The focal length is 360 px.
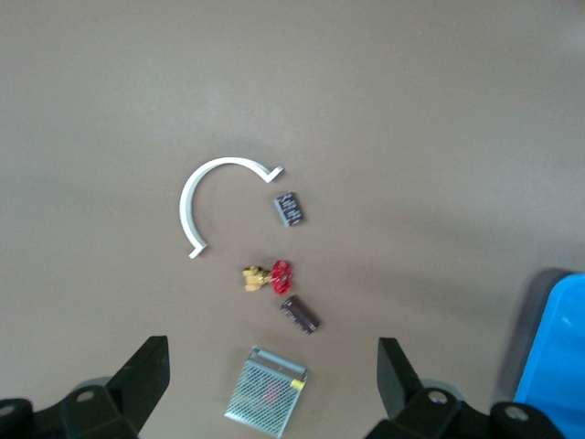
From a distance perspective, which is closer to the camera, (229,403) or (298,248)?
(298,248)

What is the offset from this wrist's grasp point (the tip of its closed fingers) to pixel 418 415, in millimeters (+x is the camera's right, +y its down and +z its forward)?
(44, -10, -68)

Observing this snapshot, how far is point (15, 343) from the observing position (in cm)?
65.0

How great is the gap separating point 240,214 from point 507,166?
404 mm

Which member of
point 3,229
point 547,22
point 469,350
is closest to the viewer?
point 547,22

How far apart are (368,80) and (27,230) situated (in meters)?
0.623

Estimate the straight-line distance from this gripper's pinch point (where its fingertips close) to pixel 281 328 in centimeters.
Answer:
43.8

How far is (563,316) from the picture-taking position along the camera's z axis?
52.7cm

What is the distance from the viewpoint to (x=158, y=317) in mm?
610

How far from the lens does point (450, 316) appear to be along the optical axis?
1.810 ft

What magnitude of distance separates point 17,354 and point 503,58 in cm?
94.7

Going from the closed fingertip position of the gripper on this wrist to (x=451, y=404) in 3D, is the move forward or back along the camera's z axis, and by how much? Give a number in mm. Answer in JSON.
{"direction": "back", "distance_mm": 63}

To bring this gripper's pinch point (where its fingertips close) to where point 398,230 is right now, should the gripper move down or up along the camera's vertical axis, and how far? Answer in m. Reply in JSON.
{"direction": "up", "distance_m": 0.051}

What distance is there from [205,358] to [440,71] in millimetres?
589

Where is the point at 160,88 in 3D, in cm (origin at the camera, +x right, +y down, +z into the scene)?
(-21.0, -21.0, 54.8)

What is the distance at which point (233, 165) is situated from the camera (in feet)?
1.817

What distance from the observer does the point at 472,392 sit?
566 millimetres

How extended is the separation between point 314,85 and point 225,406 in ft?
1.829

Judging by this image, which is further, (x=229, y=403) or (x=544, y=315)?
(x=229, y=403)

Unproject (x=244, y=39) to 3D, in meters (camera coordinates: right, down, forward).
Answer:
(-0.076, -0.273, 0.523)

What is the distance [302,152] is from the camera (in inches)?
21.20

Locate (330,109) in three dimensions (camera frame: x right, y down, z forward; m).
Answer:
(0.052, -0.169, 0.524)

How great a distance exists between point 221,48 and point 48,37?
0.927 ft

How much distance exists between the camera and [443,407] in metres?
0.100

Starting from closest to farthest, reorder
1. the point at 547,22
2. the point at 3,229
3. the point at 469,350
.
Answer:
1. the point at 547,22
2. the point at 469,350
3. the point at 3,229

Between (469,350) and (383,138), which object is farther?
(469,350)

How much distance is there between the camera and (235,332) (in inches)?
23.56
